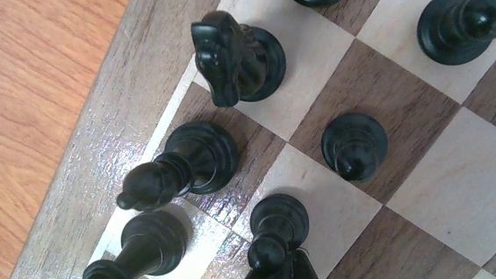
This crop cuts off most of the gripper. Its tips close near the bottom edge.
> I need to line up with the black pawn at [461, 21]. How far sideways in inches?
right by 1.2
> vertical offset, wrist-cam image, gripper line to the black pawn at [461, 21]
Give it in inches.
up by 2.6
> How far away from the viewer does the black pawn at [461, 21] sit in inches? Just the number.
2.3
